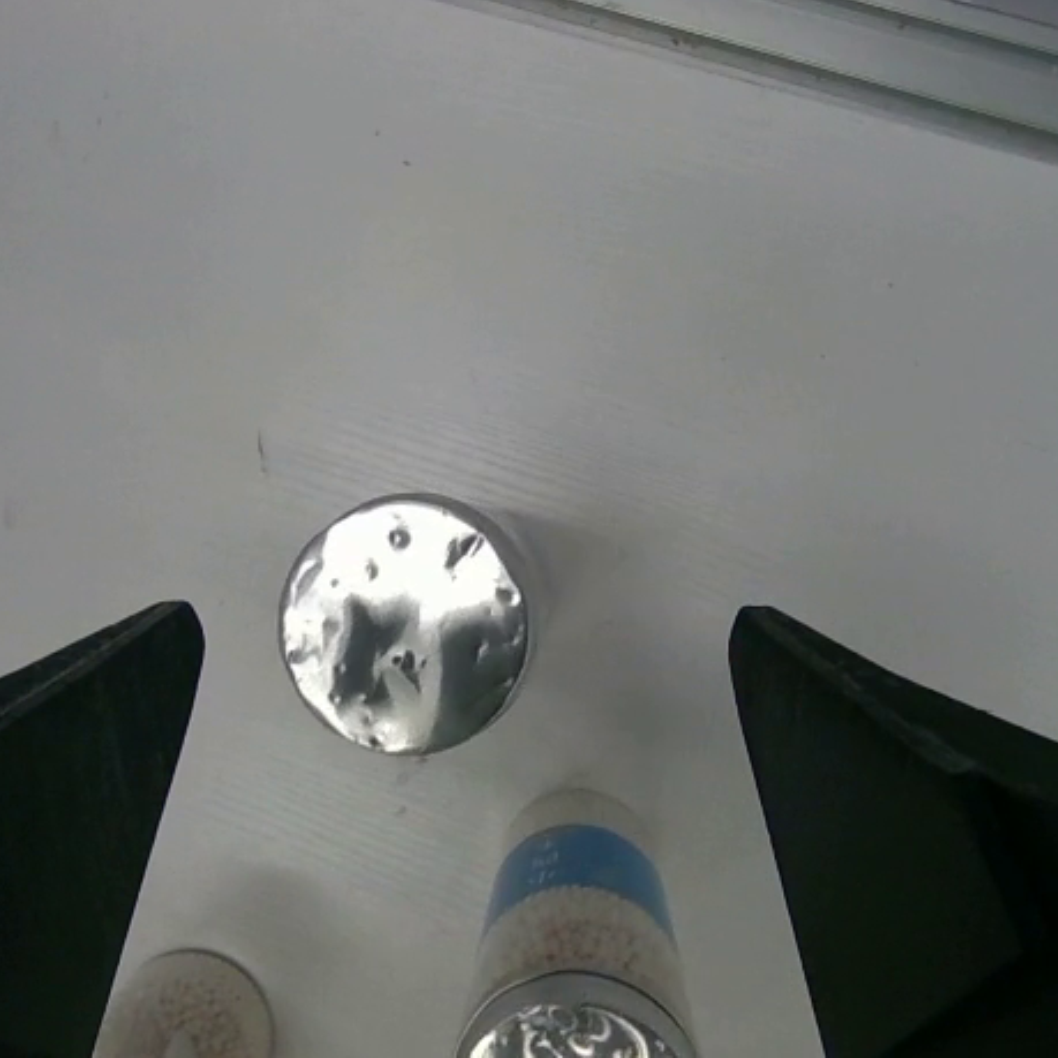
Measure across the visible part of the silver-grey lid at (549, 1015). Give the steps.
True size ~ 4.3 cm
Opposite edges: (475, 1015), (669, 1015)
Size in pixels = 669 - 475 = 194 px
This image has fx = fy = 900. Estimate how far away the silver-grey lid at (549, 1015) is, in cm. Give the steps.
Depth = focal length * true size / size in pixels = 900 * 4.3 / 194 = 19.9 cm
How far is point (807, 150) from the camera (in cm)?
33.8
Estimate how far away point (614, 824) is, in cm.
31.7
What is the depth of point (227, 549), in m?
0.354
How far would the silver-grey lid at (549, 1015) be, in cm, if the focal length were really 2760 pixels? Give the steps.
Depth = focal length * true size / size in pixels = 2760 * 4.3 / 194 = 61.2 cm
